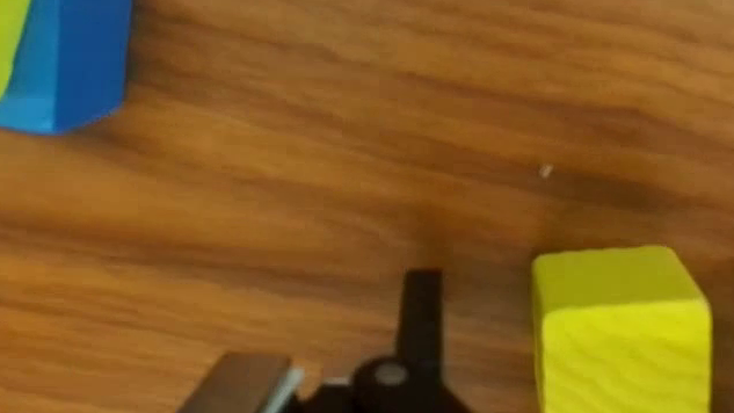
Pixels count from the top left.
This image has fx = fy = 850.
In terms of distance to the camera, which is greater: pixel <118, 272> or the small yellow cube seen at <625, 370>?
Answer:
Depth comparison of pixel <118, 272> and the small yellow cube seen at <625, 370>: the farther is pixel <118, 272>.
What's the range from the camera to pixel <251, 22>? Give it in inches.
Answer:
The camera sees pixel <251, 22> at a depth of 6.4 inches.
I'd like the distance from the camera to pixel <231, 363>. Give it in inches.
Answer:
Pixel <231, 363> is at a depth of 4.8 inches.
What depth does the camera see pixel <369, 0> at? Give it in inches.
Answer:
The range from the camera to pixel <369, 0> is 6.2 inches.
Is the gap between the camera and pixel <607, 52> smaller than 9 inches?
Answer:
Yes.
